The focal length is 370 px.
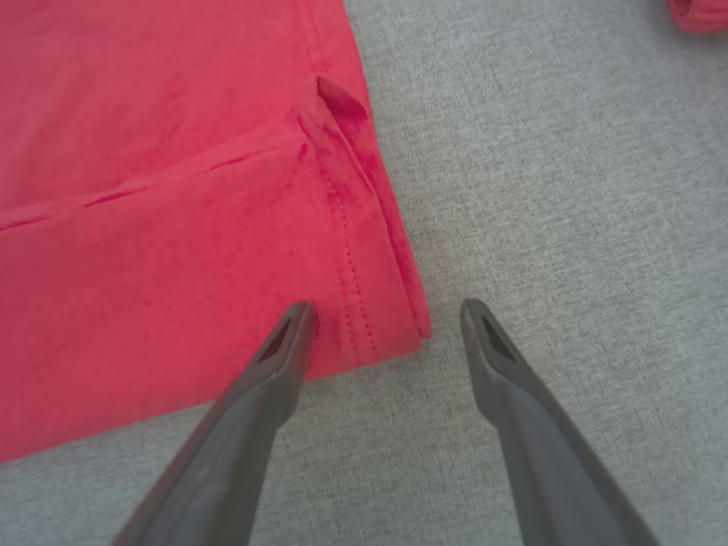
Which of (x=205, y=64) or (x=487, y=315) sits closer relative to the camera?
(x=487, y=315)

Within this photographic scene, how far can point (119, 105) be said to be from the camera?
15.6 centimetres

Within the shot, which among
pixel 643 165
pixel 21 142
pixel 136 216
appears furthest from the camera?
pixel 21 142

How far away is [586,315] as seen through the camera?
0.108 metres

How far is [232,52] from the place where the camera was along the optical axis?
0.153 m

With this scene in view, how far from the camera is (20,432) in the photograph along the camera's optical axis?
0.423 ft

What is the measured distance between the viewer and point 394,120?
0.134 m

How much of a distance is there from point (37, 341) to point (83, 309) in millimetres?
19

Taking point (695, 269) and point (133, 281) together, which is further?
point (133, 281)

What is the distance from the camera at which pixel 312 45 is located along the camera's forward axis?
0.146 metres

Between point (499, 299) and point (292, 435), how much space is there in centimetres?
7.7

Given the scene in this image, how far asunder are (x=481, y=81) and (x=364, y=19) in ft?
0.172

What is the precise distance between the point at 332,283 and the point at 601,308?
0.279ft

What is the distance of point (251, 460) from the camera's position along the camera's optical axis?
72mm

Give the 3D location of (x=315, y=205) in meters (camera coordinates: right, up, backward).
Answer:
(-0.016, 0.023, -0.129)

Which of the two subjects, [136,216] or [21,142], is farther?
[21,142]

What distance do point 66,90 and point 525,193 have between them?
18.3cm

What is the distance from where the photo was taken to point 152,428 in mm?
123

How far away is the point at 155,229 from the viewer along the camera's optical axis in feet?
0.445

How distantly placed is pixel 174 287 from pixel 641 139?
16.6cm

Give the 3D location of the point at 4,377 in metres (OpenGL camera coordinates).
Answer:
(-0.123, -0.036, -0.133)

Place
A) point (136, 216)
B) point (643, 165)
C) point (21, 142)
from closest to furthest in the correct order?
point (643, 165), point (136, 216), point (21, 142)

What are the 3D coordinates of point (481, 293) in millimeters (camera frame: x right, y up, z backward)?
(37, -6, -114)
